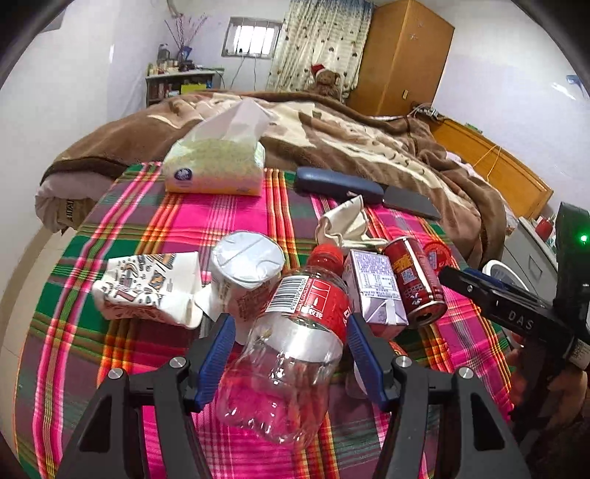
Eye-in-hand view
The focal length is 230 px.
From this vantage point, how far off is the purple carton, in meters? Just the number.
0.149

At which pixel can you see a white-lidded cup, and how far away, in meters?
247,261, 0.136 m

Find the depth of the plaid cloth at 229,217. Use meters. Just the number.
0.251

